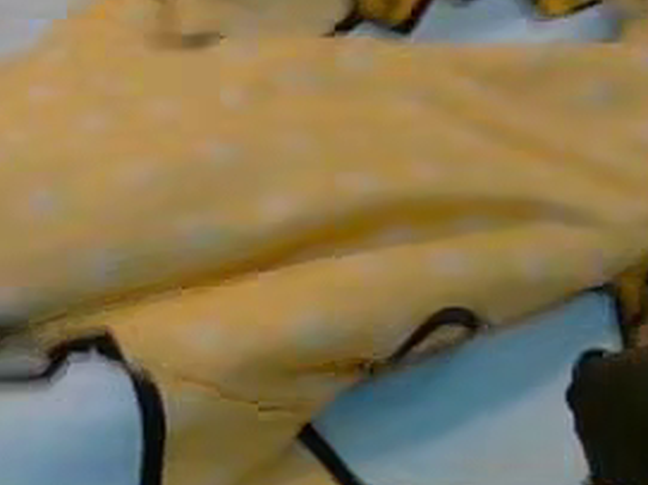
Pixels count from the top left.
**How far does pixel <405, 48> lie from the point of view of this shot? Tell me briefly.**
From the lens, pixel <405, 48> is about 0.369 m away.

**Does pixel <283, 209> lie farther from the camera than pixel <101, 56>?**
no

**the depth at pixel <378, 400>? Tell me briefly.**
Relative to the camera, pixel <378, 400> sits at a depth of 0.279 m.

